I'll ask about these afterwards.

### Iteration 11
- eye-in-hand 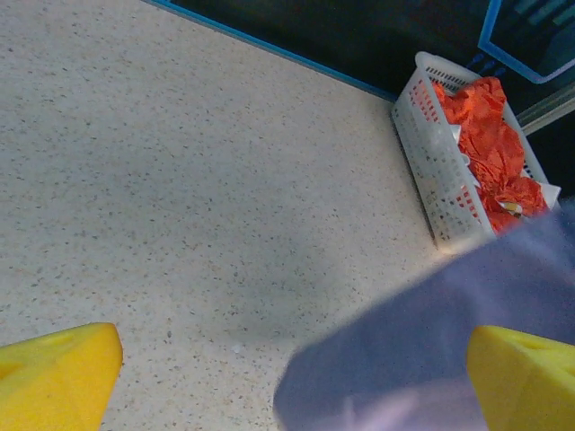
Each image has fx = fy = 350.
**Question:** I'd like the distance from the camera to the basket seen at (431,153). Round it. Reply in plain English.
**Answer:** The basket seen at (431,153) sits about 0.53 metres away.

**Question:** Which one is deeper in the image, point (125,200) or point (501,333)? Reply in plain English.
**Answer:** Point (125,200) is more distant.

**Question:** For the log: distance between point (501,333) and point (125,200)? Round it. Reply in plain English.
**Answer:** About 0.32 metres apart.

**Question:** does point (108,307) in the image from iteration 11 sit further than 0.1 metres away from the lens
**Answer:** Yes


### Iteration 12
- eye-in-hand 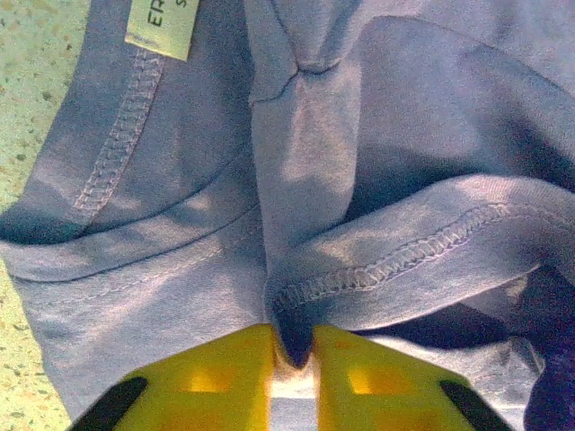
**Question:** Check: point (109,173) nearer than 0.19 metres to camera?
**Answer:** Yes

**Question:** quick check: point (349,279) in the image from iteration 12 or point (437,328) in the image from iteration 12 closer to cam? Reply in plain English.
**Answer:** Point (349,279) in the image from iteration 12 is closer.


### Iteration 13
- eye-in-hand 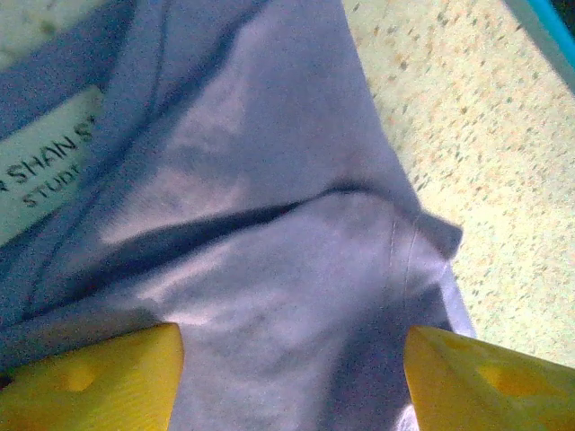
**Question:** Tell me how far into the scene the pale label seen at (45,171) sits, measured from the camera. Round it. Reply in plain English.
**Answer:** About 0.08 metres.

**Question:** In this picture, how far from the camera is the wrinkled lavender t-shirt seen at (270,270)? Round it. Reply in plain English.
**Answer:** It's roughly 0.11 metres from the lens.

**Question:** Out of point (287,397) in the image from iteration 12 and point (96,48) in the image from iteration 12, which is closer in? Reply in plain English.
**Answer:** That's point (96,48) in the image from iteration 12.

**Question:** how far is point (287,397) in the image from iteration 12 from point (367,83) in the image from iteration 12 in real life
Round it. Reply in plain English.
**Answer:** approx 0.10 metres

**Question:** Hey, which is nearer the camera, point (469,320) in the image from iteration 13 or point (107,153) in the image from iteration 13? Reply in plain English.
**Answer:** Point (107,153) in the image from iteration 13 is nearer the lens.

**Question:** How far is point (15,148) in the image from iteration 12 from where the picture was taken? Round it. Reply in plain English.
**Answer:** Depth: 0.10 metres.

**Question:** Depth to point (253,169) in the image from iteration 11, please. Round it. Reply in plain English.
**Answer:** Its depth is about 0.42 metres.

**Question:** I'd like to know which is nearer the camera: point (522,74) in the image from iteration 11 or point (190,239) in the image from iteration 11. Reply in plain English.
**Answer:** Point (190,239) in the image from iteration 11 is the nearer one.

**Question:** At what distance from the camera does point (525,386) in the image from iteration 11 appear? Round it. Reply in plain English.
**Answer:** Around 0.07 metres.

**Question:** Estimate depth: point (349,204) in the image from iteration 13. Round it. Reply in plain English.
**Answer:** 0.13 metres.

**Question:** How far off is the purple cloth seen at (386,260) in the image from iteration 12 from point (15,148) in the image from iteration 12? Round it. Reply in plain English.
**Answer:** I get 0.11 metres.

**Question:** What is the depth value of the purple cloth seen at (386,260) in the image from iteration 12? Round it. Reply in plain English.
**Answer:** That's 0.09 metres.

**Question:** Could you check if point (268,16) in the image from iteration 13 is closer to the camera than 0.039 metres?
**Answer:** No

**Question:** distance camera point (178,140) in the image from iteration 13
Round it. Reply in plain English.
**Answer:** Approximately 0.09 metres.

